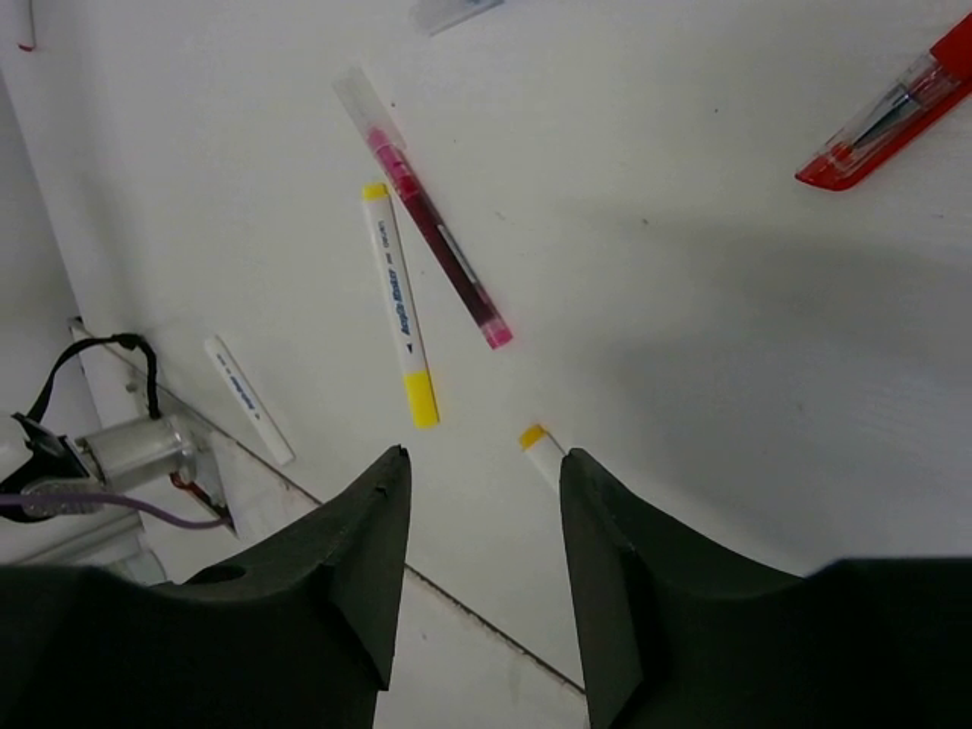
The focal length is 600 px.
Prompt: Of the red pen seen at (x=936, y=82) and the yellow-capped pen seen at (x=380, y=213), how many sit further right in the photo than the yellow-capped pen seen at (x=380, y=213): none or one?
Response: one

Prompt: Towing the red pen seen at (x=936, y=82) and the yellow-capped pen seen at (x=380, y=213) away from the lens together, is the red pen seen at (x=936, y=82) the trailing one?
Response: yes

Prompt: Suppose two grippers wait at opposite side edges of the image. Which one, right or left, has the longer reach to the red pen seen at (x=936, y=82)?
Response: left

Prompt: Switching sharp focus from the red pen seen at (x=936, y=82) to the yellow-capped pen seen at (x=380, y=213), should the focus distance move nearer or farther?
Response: farther

